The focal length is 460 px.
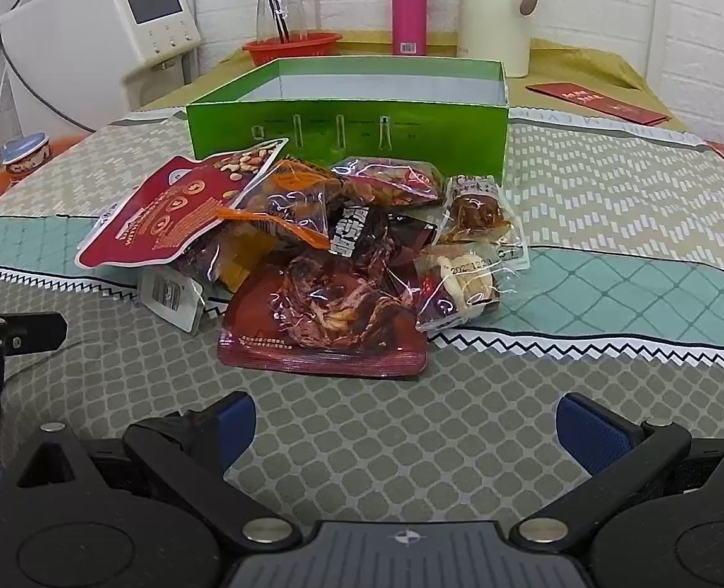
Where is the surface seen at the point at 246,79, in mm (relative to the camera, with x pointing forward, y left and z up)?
(474, 132, 235)

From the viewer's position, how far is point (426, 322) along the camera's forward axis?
0.739 feet

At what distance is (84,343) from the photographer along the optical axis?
237 mm

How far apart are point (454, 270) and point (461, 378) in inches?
2.11

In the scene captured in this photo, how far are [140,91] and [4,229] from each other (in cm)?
56.1

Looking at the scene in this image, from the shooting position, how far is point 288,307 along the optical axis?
24.3cm

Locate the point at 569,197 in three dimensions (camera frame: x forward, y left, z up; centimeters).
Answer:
(34.5, -16.5, 7.7)

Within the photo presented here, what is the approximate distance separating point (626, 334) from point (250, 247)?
0.219m

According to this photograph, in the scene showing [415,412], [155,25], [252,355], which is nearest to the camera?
[415,412]

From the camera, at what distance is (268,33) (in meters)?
0.760

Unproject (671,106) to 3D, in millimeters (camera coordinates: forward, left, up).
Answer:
(746, -617, 379)

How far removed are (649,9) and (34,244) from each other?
3.333ft

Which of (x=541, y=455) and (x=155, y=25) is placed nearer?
(x=541, y=455)

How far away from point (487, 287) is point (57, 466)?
7.84 inches

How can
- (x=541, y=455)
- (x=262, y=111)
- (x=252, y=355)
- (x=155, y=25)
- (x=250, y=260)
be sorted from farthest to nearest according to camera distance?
(x=155, y=25) → (x=262, y=111) → (x=250, y=260) → (x=252, y=355) → (x=541, y=455)

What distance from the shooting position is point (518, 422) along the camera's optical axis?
188 millimetres

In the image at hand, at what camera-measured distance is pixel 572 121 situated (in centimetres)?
50.5

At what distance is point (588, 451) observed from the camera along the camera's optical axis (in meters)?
0.106

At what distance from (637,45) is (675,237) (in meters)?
0.667

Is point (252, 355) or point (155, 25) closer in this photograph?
point (252, 355)

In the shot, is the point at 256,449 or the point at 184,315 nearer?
the point at 256,449

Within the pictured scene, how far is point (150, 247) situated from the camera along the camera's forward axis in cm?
24.2

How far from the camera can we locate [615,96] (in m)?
0.636
